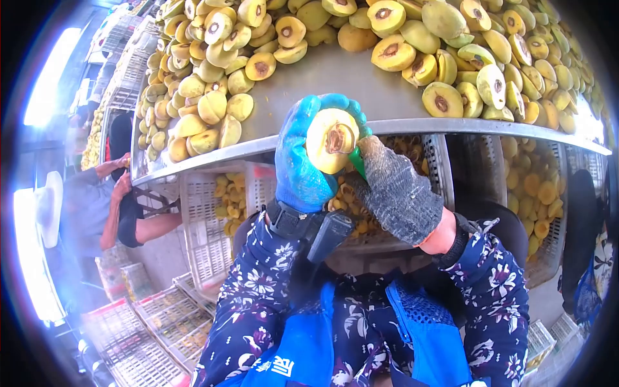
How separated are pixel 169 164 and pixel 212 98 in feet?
1.037

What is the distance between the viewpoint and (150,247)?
1.466m

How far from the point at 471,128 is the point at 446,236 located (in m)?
0.160

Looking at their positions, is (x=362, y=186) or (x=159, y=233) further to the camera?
(x=159, y=233)

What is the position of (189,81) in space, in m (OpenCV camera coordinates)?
(-0.292, -0.265, 0.315)

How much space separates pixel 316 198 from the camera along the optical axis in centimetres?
21.5

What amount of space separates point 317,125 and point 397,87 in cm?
21.5

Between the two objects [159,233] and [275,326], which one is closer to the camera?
[275,326]

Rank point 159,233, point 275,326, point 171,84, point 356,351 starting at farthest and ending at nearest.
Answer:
point 159,233
point 171,84
point 275,326
point 356,351

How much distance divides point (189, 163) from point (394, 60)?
53.7 cm

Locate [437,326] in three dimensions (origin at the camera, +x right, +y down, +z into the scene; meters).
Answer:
(0.121, 0.130, 0.143)

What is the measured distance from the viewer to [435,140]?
1.289ft

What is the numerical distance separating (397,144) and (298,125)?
1.547 feet

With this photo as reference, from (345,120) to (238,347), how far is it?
0.900ft

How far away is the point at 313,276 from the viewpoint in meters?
0.259

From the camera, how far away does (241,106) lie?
0.337 m

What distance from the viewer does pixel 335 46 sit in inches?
11.79

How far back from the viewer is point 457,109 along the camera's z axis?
0.208 m

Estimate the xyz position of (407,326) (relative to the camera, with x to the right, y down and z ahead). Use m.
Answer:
(0.081, 0.117, 0.140)

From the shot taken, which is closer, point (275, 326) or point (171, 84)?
point (275, 326)

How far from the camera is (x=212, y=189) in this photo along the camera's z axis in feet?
2.582

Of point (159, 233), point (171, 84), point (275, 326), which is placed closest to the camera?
point (275, 326)

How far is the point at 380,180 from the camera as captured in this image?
18.8 centimetres
